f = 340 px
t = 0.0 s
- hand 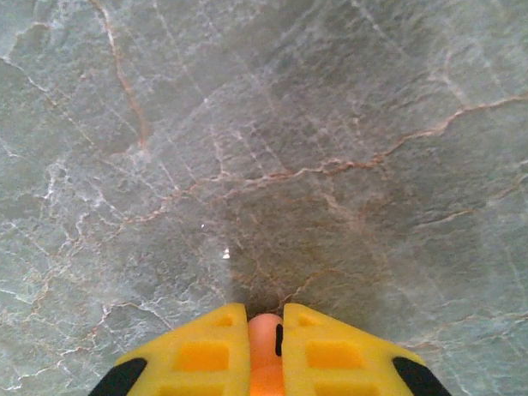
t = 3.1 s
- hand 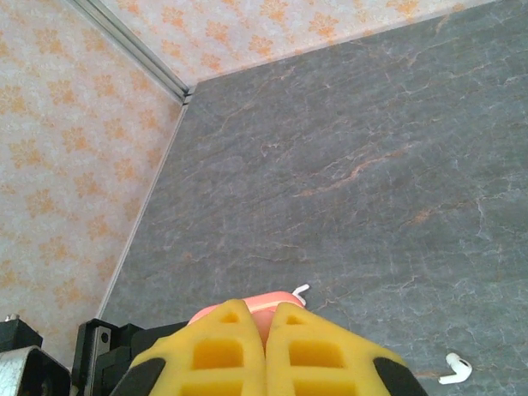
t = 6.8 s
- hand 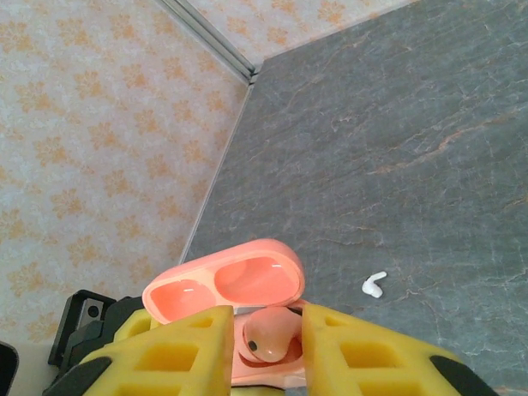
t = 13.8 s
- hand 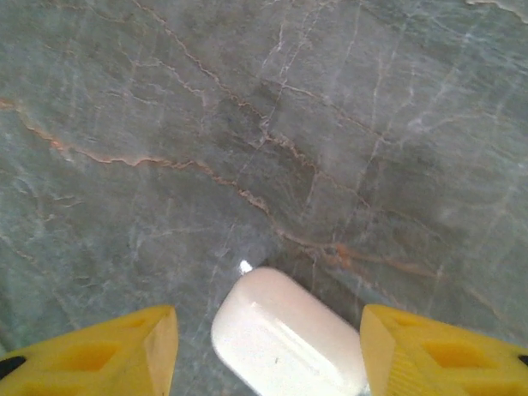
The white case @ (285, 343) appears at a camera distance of 122 millimeters.
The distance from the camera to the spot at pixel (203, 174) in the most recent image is 151 millimeters.
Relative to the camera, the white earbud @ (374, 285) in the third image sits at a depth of 375 millimeters.
